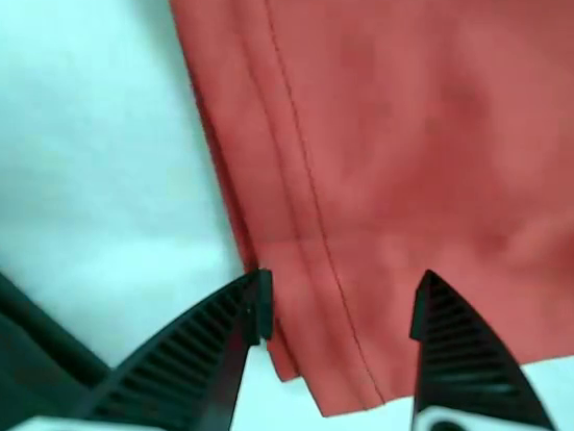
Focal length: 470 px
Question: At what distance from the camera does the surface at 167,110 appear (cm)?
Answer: 11.7 cm or so.

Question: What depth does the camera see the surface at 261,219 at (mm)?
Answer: Around 128 mm.

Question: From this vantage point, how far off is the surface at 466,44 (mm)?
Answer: I'd estimate 116 mm.

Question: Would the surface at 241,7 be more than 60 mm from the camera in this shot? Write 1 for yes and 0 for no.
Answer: 1

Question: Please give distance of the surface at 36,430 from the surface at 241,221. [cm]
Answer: Estimated: 7.0 cm.

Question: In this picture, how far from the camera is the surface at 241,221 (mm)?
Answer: The depth is 131 mm.

